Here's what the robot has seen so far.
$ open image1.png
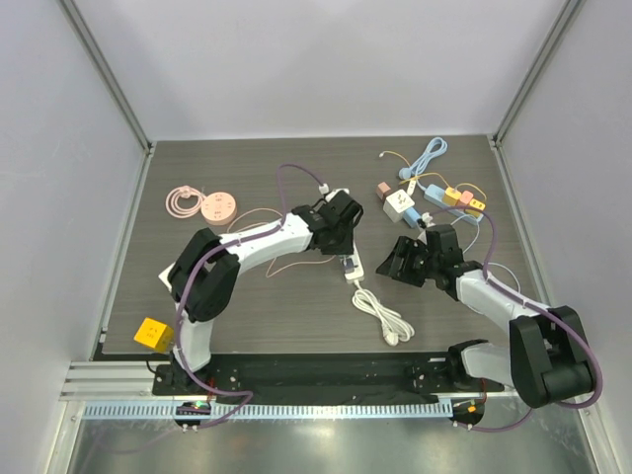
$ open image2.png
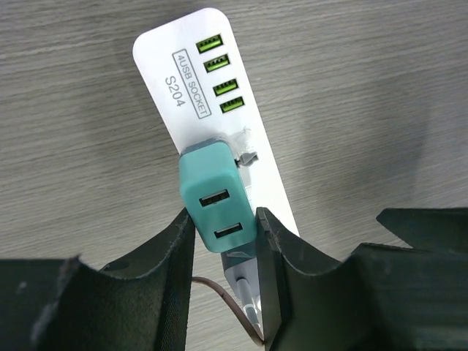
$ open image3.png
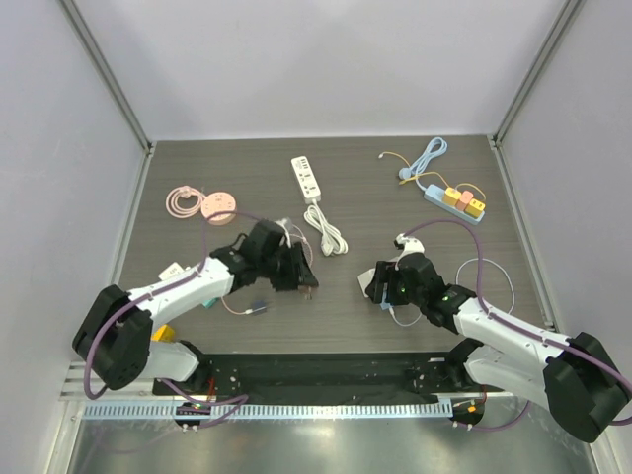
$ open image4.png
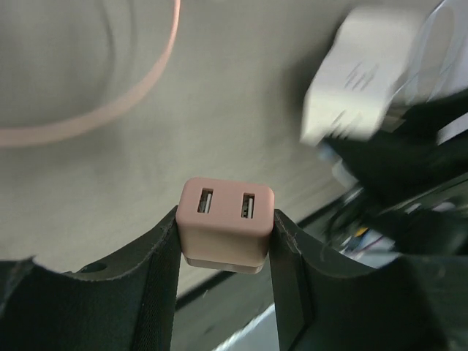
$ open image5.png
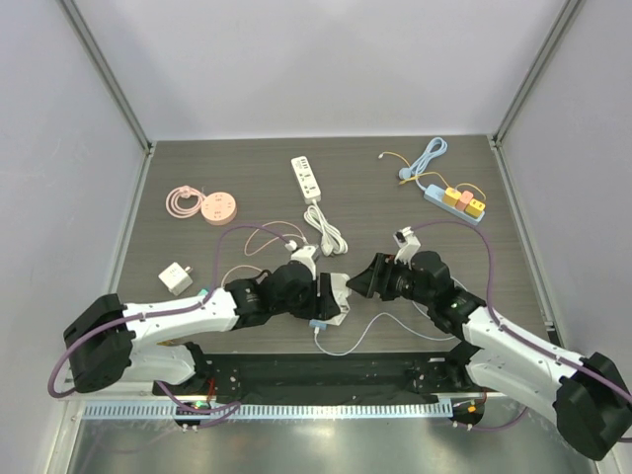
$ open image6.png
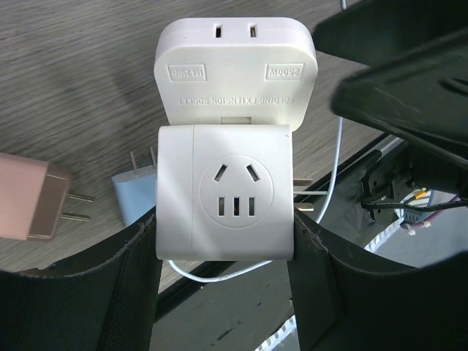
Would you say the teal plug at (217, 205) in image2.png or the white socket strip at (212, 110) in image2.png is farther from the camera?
The white socket strip, I'd say.
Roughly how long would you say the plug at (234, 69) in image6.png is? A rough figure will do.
6 cm or so.
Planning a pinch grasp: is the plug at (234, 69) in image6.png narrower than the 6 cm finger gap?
yes
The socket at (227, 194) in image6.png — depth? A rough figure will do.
12 cm.
